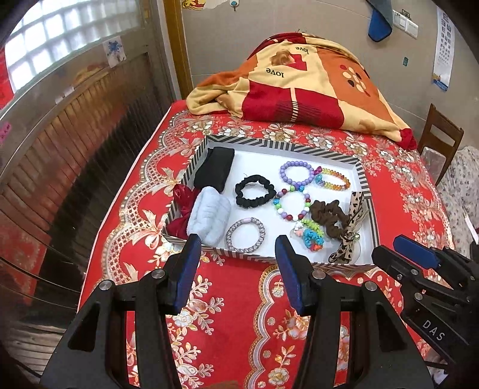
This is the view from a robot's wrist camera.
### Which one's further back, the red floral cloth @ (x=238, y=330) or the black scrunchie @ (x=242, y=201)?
black scrunchie

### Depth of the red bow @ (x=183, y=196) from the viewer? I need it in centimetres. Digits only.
27.4

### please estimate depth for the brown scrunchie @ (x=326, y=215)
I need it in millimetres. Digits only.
272

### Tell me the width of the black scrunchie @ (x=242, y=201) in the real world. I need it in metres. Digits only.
0.066

